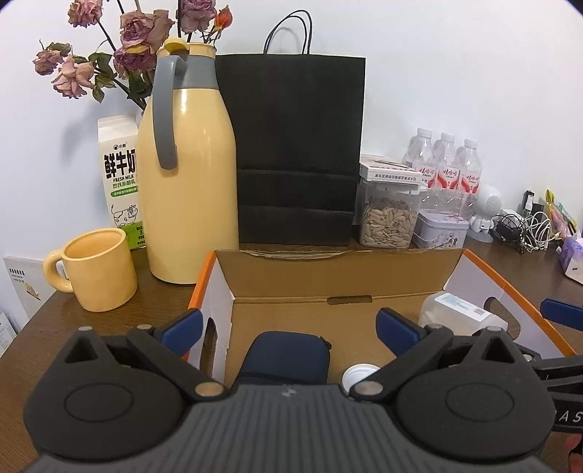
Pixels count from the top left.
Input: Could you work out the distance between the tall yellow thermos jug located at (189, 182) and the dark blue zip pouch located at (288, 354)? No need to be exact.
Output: Estimated: 21 centimeters.
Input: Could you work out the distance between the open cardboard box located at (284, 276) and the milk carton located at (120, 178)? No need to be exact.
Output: Estimated: 30 centimeters.
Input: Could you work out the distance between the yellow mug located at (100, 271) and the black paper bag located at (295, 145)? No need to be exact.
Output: Estimated: 33 centimeters.
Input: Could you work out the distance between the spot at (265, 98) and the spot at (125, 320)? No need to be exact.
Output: Estimated: 37 centimeters.
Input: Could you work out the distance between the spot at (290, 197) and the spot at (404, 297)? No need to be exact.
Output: Estimated: 24 centimeters.
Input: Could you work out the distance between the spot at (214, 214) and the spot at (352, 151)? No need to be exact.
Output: Estimated: 24 centimeters.
